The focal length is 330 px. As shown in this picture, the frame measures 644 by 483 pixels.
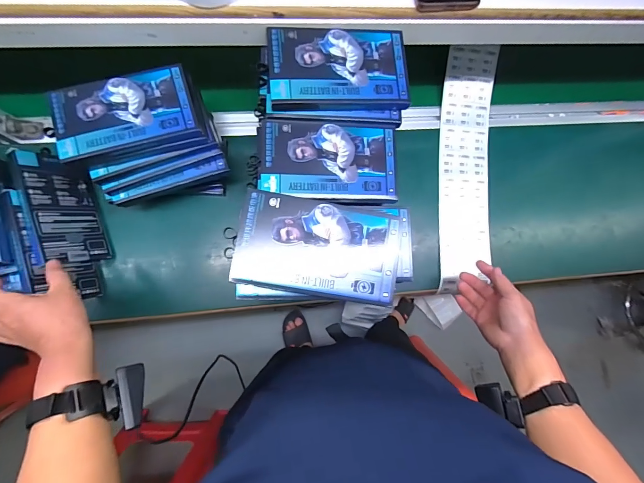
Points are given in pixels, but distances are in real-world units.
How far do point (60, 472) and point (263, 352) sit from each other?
931mm

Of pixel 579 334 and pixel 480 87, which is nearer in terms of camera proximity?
pixel 480 87

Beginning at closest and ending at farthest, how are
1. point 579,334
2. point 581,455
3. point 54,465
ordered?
point 54,465 → point 581,455 → point 579,334

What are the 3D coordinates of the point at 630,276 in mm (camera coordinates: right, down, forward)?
(1209, 138, 1305)

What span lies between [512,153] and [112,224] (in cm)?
71.4

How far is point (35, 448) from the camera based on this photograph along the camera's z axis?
0.311 m

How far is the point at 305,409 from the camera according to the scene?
1.070ft

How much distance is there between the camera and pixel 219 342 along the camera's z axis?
1207 millimetres

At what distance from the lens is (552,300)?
4.793 ft

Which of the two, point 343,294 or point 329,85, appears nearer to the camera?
point 343,294

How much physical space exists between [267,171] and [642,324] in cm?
166.3

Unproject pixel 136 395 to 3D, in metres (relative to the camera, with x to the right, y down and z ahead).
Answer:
(-0.216, 0.179, 0.387)

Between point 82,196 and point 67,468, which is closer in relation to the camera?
point 67,468

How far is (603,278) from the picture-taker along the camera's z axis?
131.7 centimetres

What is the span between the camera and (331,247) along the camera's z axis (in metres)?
0.336

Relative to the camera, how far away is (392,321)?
118.2 cm

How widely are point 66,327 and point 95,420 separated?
4.13 inches

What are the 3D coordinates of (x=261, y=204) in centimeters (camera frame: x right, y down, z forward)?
(-6.1, -3.7, 33.2)

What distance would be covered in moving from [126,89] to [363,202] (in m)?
0.326

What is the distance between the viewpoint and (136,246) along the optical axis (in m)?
0.602

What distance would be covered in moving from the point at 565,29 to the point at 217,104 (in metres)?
0.571

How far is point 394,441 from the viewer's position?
22.9 centimetres

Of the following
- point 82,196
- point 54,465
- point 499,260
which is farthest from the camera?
point 499,260
